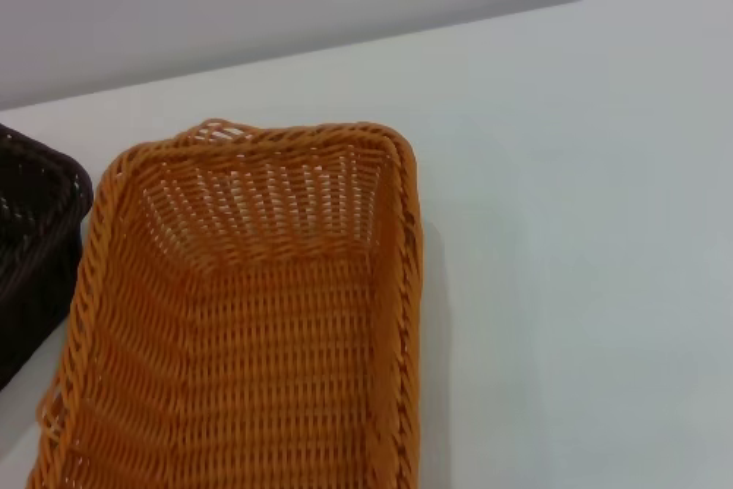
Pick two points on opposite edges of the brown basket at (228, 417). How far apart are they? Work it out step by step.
Real size ~ 19.5 cm
Edge pixels: (62, 359), (418, 369)
Size in pixels = sqrt((418 - 62)**2 + (369 - 359)**2) = 356 px
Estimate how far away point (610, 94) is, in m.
0.68
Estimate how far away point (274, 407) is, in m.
0.55
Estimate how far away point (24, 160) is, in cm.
58.7
